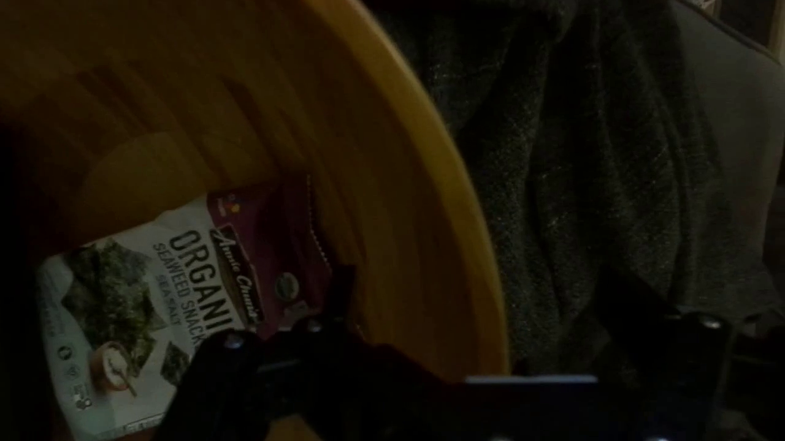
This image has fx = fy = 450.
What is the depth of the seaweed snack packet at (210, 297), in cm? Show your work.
Physical size ≈ 12.5 cm
Edges: (48, 363), (323, 252)
Size in pixels = √((323 − 48)² + (363 − 252)²) = 297 px
Distance from the camera = focal length × physical size ÷ size in pixels = 450 × 12.5 ÷ 297 = 18.9 cm
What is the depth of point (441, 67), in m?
0.237
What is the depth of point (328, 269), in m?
0.206
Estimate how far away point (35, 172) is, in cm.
19.7
